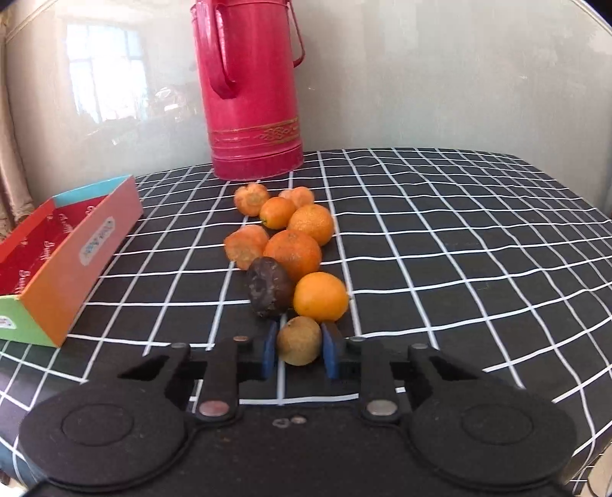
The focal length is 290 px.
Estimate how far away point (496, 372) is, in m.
0.125
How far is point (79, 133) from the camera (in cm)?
44.6
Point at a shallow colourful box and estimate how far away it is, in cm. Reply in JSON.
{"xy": [82, 245], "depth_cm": 20.5}
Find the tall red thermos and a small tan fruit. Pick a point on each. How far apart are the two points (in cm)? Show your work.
Tall red thermos: pixel (251, 88), depth ≈ 31.8 cm
Small tan fruit: pixel (299, 340), depth ≈ 13.0 cm
Offset across the image ≈ 26.8 cm
Depth offset = 31.8 - 13.0 = 18.8 cm
Straight-line distance = √(offset across the image² + depth offset²) = √(26.8² + 18.8²) = 32.7 cm
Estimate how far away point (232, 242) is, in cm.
21.1
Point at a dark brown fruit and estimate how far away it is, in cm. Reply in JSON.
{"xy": [267, 291], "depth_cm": 16.4}
